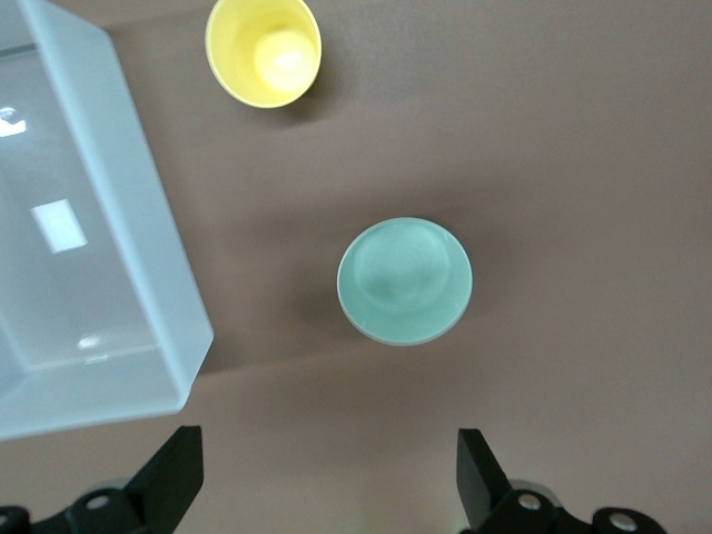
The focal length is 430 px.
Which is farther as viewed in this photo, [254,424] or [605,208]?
[254,424]

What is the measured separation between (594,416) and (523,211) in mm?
258

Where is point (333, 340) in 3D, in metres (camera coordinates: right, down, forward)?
(-0.028, 0.073, 0.456)

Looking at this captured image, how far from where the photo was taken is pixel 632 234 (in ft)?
1.345

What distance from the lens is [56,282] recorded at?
0.434 m

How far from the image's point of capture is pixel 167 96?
37.5cm

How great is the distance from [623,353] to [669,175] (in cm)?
18.6

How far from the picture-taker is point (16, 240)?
16.52 inches

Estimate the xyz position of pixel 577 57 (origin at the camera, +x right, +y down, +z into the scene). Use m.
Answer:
(0.183, -0.180, 0.359)

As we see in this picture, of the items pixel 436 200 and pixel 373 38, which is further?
pixel 436 200

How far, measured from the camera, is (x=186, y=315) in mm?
398

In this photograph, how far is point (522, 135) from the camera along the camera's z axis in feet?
1.250

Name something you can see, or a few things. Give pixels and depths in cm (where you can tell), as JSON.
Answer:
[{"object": "clear bin", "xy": [135, 224]}, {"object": "bowl", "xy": [406, 279], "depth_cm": 43.0}]

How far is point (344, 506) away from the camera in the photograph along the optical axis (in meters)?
0.535

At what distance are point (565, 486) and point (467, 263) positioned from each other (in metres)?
0.328

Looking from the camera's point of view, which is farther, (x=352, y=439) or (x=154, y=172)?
(x=352, y=439)

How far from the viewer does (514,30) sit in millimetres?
353

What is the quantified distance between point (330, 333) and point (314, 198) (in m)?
0.142
